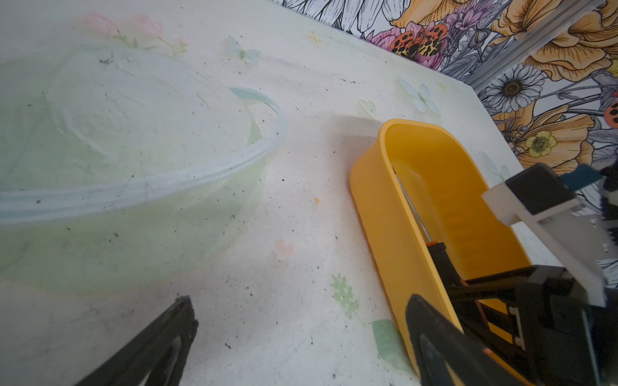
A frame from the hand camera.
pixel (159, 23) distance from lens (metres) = 0.218
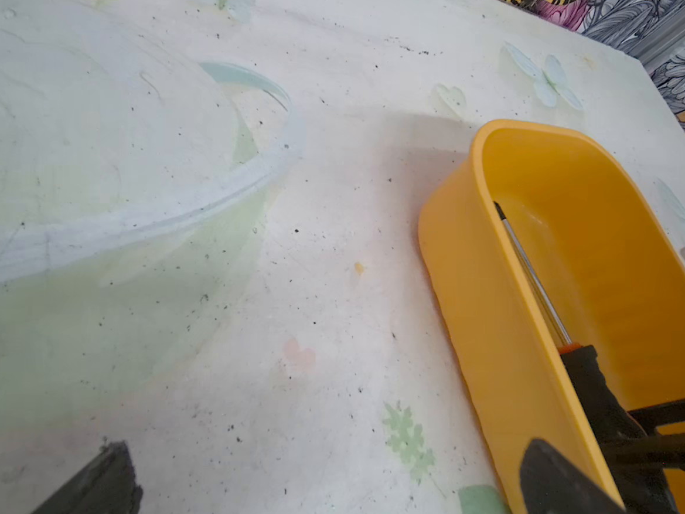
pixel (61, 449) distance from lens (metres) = 0.129
